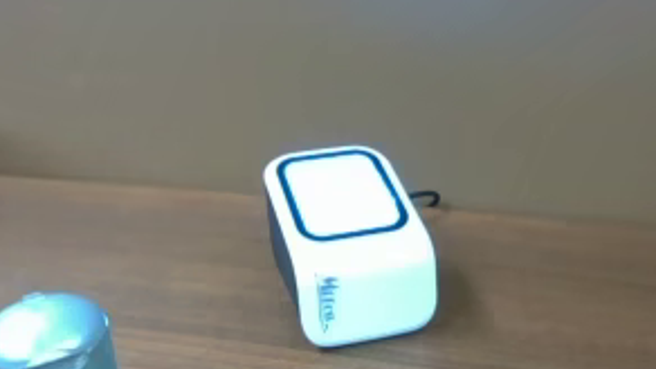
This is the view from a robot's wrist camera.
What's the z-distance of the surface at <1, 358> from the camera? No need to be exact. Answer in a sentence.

That's 172 millimeters.

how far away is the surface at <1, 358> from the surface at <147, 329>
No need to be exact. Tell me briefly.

About 313 millimeters apart.

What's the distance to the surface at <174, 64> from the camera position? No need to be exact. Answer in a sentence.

The surface at <174, 64> sits about 663 millimeters away.

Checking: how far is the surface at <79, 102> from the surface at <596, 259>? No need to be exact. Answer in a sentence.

My estimate is 488 millimeters.

